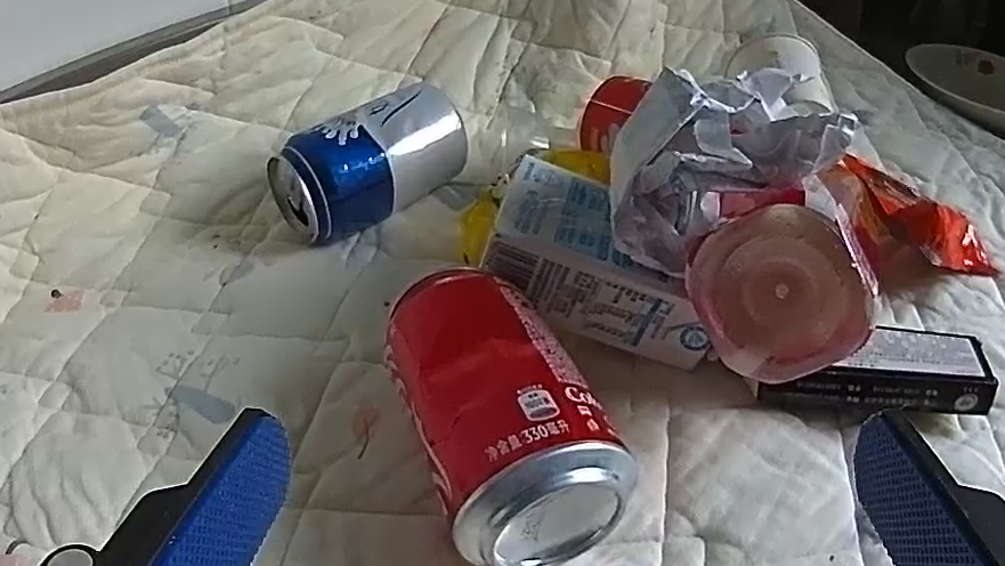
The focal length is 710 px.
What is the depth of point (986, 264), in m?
0.360
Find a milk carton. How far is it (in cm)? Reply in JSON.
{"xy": [580, 269], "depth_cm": 28.8}
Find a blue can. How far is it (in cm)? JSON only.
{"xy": [369, 161], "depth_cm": 37.3}
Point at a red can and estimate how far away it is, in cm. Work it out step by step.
Location: (505, 406)
Endpoints: (423, 446), (586, 386)
Size in pixels = √((586 − 423)² + (446 − 386)²) = 174 px
Real size ≈ 5.7 cm
Distance = focal length × real size / size in pixels = 710 × 5.7 / 174 = 23.3 cm
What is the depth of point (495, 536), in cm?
19.6
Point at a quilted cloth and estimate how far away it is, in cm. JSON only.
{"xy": [112, 281], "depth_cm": 35.0}
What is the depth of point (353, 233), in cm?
39.5
